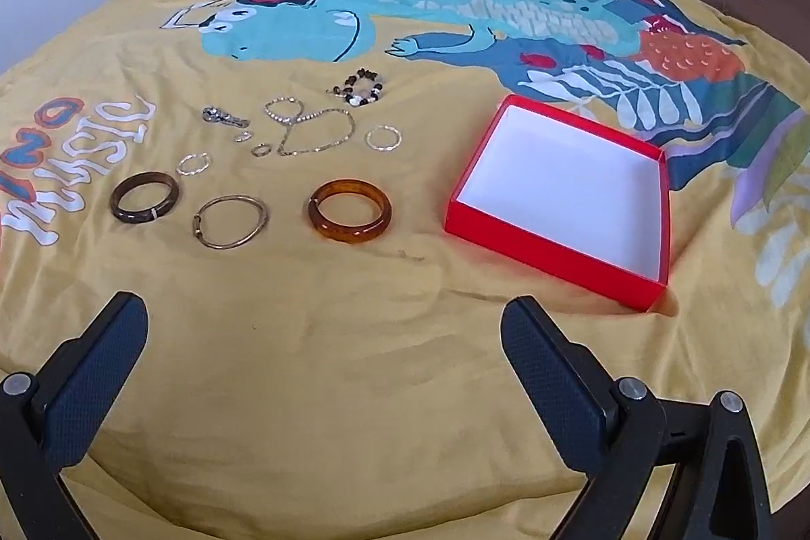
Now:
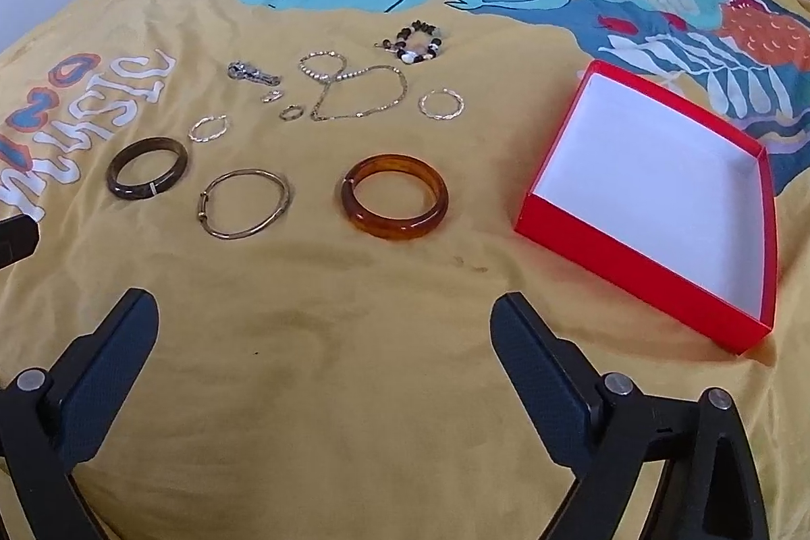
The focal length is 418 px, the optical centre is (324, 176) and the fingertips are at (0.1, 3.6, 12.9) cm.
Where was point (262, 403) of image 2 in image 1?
[258, 368]
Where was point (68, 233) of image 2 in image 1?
[82, 251]
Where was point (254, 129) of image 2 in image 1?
[232, 164]
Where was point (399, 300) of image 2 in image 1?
[359, 284]
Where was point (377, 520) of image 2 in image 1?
[357, 453]
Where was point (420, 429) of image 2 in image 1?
[383, 379]
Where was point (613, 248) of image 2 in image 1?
[527, 238]
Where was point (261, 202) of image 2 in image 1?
[245, 220]
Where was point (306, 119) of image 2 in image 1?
[274, 155]
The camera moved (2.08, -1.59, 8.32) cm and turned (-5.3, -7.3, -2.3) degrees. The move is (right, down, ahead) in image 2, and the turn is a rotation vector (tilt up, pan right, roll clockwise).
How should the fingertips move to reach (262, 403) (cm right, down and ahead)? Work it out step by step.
In image 1: (258, 368)
Lens distortion: too large to triangulate
Estimated depth ~ 19.3 cm
Right of the camera ~ -3.3 cm
Down from the camera ~ 11.8 cm
Offset = (right, down, depth) - fingertips = (-3.3, 11.8, 19.3) - (0.1, 3.6, 12.9) = (-3.4, 8.2, 6.4) cm
Is that point where the fingertips would close? no
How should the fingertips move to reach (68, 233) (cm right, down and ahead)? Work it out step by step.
In image 1: (82, 251)
Lens distortion: large, but it mostly cancels out here
Without the rotation = (82, 251) rotated by (5.3, 7.3, 2.3) degrees = (149, 200)
Shift in x = 149 - 68 = 81 px
Pixels from centre = 149 - 324 = -175 px
Depth = (focal length * move right - pixels from centre * move ahead) / shift = (418 * 2.08 - (-175) * 8.32) / 81 = (869.44 - (-1456)) / 81 = 2325.44 / 81 = 28.7 cm
Right of the camera ~ -20.5 cm
Down from the camera ~ 4.5 cm
Offset = (right, down, depth) - fingertips = (-20.5, 4.5, 28.7) - (0.1, 3.6, 12.9) = (-20.6, 0.9, 15.8) cm
Is that point where the fingertips would close? no
